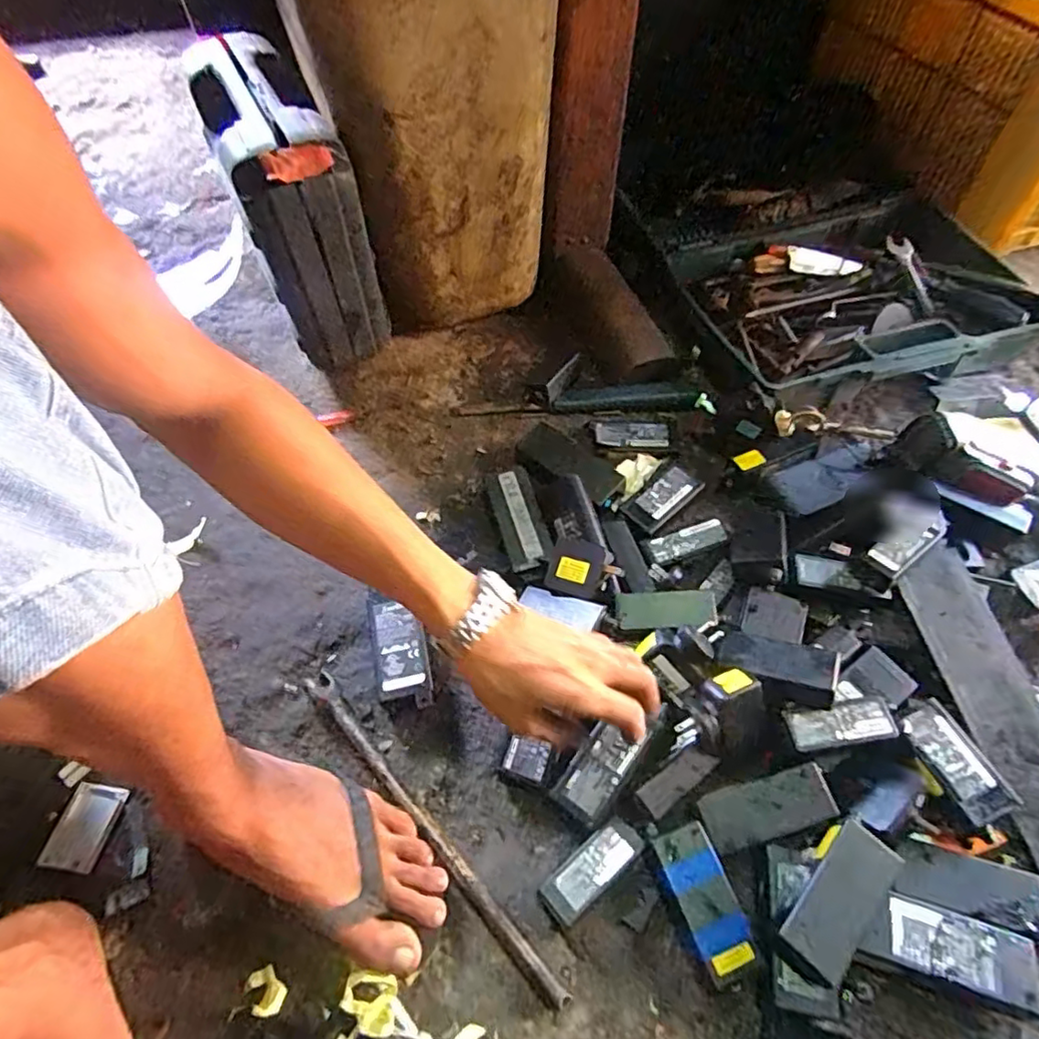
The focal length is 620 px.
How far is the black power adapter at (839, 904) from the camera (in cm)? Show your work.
Edge pixels: (877, 838), (799, 972)
Physical span ≈ 11.3 cm
Span in pixels = √((877 - 799)² + (972 - 838)²) = 155 px
Distance from the camera = focal length × physical span / span in pixels = 620 × 11.3 / 155 = 45.2 cm
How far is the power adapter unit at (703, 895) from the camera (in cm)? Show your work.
Edge pixels: (673, 830), (740, 977)
Physical span ≈ 12.4 cm
Span in pixels = √((740 - 673)² + (977 - 830)²) = 162 px
Distance from the camera = focal length × physical span / span in pixels = 620 × 12.4 / 162 = 47.5 cm
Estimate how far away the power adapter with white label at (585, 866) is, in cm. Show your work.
Edge pixels: (549, 914), (634, 829)
Physical span ≈ 9.3 cm
Span in pixels = √((634 - 549)² + (914 - 829)²) = 120 px
Distance from the camera = focal length × physical span / span in pixels = 620 × 9.3 / 120 = 48.0 cm
